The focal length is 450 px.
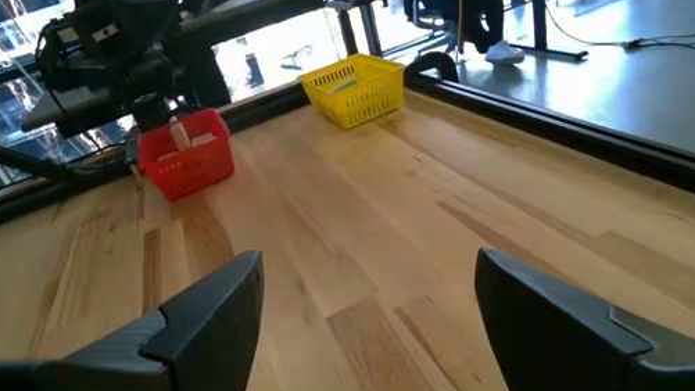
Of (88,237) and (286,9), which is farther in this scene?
(286,9)

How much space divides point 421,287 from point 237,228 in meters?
0.22

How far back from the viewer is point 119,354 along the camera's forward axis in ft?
0.20

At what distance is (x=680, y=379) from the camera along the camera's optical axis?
2.08 inches

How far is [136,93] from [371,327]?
513 millimetres

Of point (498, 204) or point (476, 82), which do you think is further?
point (476, 82)

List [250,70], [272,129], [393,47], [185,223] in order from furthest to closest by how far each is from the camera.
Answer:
[393,47] → [250,70] → [272,129] → [185,223]

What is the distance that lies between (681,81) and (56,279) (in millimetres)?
2890

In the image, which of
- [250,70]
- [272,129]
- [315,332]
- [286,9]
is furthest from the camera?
[250,70]

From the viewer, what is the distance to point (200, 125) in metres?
0.66

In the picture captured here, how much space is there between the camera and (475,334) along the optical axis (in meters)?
0.28

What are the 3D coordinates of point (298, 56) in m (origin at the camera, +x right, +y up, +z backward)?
(-0.345, 0.986, -3.174)

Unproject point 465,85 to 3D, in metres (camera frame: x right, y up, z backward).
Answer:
(0.158, 0.148, -0.609)

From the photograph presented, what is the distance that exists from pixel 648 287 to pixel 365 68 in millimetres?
523

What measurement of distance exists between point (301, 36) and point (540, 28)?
172.2cm

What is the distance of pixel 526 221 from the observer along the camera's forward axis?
0.35 metres

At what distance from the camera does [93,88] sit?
713 millimetres

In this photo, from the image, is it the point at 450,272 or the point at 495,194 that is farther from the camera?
the point at 495,194

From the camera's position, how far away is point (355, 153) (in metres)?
0.54

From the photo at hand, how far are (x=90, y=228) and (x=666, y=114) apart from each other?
2.45m

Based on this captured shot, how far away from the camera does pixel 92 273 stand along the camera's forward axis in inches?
17.74

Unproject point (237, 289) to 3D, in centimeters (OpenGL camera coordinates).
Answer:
(-2.1, -1.8, -8.4)

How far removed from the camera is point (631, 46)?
294.4cm
